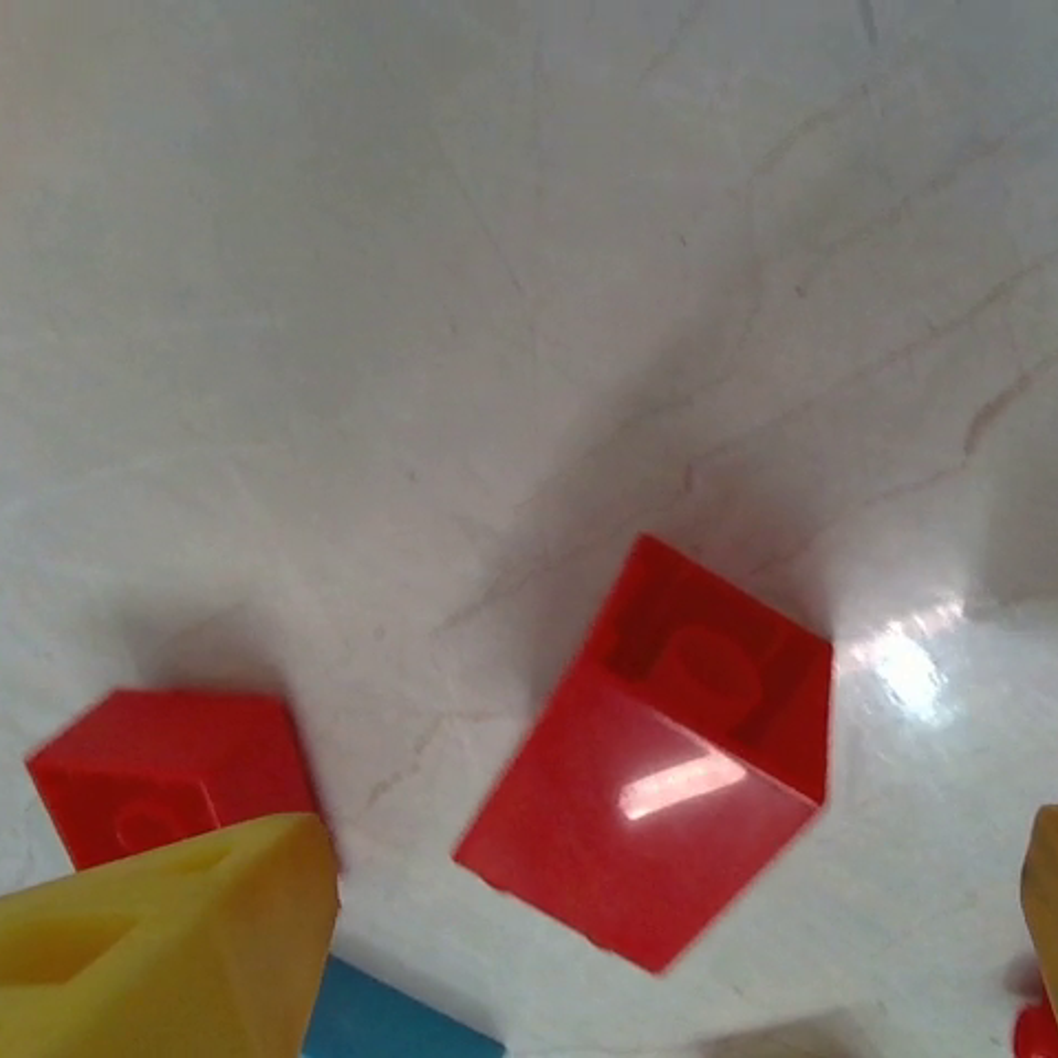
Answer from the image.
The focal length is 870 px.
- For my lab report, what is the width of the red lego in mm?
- 31 mm.
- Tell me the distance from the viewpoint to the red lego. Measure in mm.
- 98 mm.
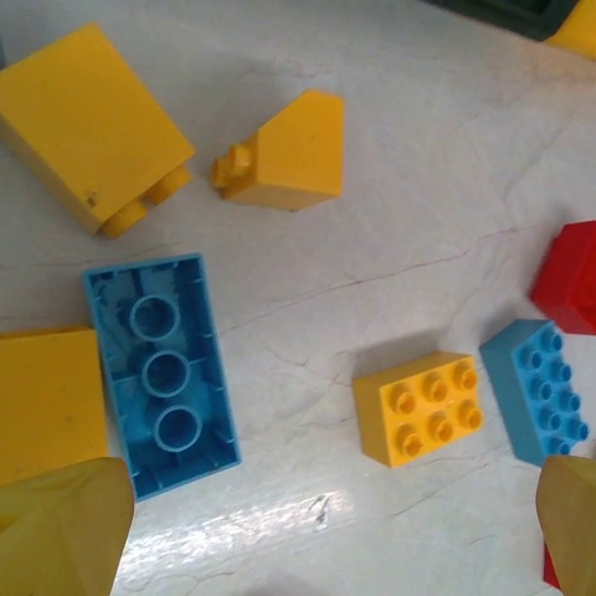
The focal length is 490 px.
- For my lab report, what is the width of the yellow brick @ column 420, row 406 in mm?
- 34 mm.
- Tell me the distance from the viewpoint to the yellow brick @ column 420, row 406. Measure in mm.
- 185 mm.
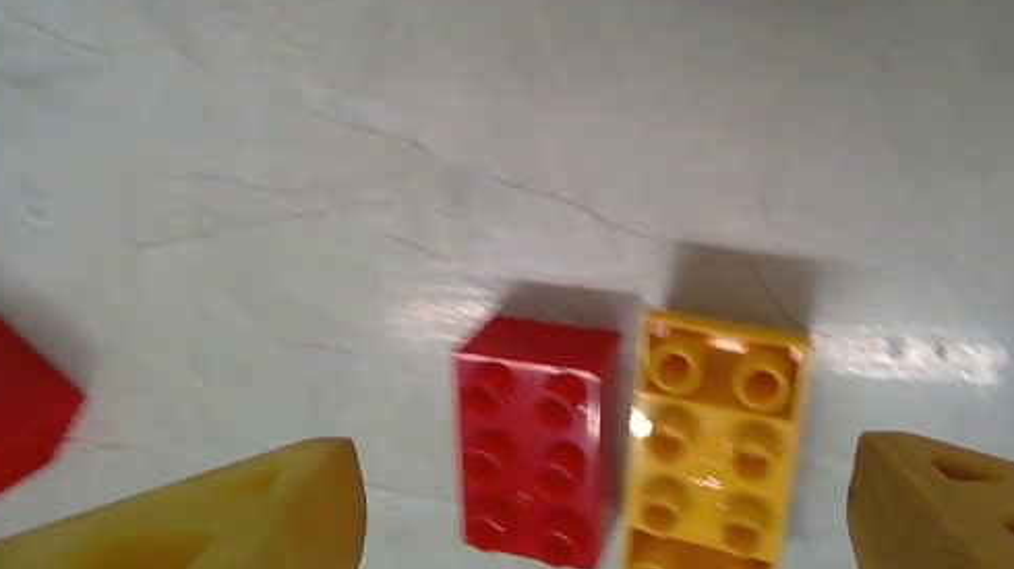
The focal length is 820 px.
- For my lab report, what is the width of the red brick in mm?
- 33 mm.
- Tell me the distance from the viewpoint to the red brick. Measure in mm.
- 167 mm.
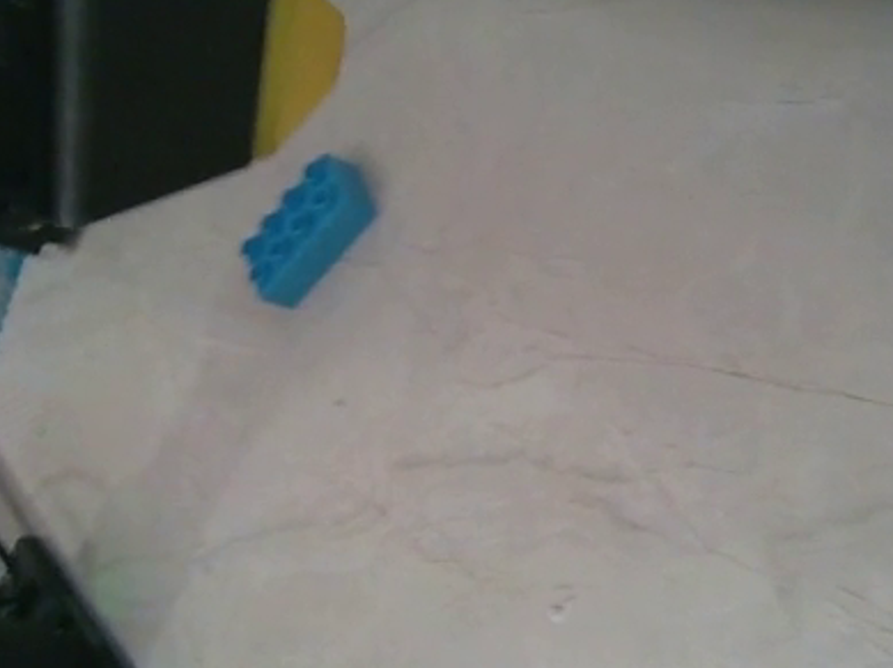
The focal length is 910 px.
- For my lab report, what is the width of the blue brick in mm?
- 36 mm.
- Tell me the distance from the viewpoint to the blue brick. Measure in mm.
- 378 mm.
